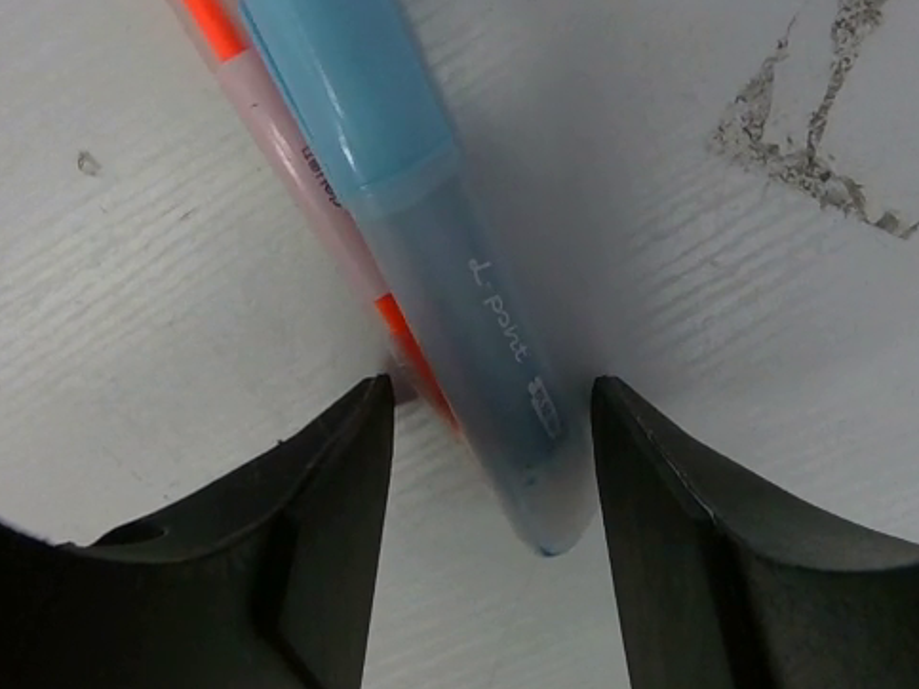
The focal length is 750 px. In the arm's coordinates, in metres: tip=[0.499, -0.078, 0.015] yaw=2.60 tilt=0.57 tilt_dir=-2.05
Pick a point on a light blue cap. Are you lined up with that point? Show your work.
Light blue cap: pixel (322, 12)
Going straight down, the gripper lands at: (489, 356)
Gap right in the picture ≈ -0.023 m
Gap up in the picture ≈ 0.064 m
Picture right, in the arm's axes = (cos(yaw), sin(yaw)) = (cos(2.60), sin(2.60)) = (-0.857, 0.516)
Picture up, in the arm's axes = (-sin(yaw), cos(yaw)) = (-0.516, -0.857)
Move = gap right · picture right + gap up · picture up = -0.023 · (-0.857, 0.516) + 0.064 · (-0.516, -0.857) = (-0.013, -0.067) m
Target = tip + move = (0.499, -0.078) + (-0.013, -0.067) = (0.486, -0.145) m
Distance to move = √((-0.013)² + (-0.067)²) = 0.068 m
Lined up (within 0.02 m)? 0.068 ≥ 0.02, so no
